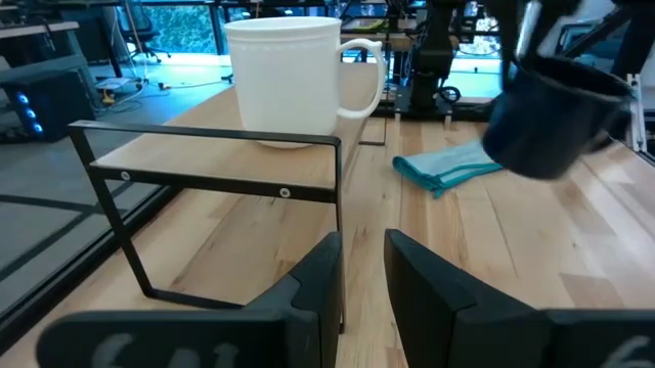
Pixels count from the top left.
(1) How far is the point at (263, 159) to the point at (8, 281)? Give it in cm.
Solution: 192.7
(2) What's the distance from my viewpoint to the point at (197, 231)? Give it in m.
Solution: 0.419
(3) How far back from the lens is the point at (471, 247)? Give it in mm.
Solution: 383
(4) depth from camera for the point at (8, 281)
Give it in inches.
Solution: 58.8
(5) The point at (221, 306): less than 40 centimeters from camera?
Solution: Yep
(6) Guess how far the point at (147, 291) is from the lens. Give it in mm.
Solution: 330
